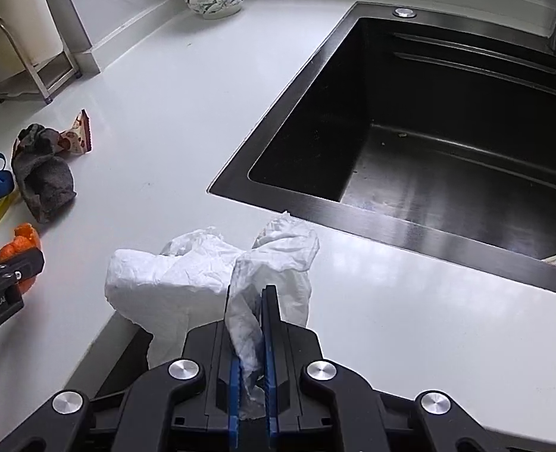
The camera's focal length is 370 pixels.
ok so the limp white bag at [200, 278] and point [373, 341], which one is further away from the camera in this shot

That would be point [373, 341].

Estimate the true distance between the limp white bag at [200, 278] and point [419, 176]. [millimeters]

That's roughly 479 millimeters.

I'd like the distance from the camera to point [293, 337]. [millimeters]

Approximately 93 millimeters.

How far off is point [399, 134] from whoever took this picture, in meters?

Depth: 0.587 meters.

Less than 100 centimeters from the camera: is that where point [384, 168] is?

yes

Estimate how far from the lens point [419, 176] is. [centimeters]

52.7 centimeters.

